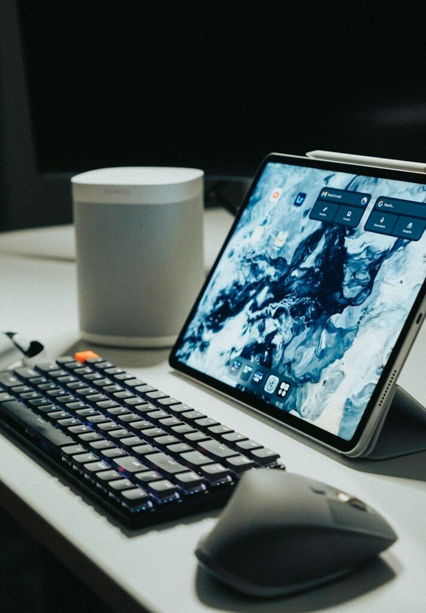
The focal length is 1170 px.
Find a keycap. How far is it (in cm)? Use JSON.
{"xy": [215, 449], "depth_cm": 77.7}
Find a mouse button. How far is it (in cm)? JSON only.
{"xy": [360, 519], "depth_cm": 66.3}
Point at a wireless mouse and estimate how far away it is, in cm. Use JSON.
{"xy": [291, 534], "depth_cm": 63.7}
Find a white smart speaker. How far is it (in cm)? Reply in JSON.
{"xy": [137, 252], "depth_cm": 104.6}
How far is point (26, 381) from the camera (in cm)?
92.3
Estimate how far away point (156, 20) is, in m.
1.27
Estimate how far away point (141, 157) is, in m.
1.34
